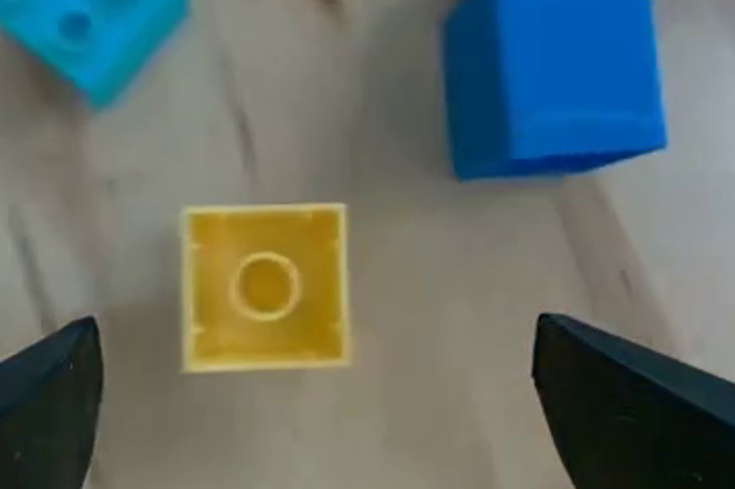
(1) Suppose you stand behind the camera facing the same way. Which shoulder, right or left, is the blue block located at column 556, row 48 farther from?
Solution: left
(2) If the camera were pointing due south, would the blue block located at column 556, row 48 be east or west of the small yellow block located at column 267, row 289?
Solution: west
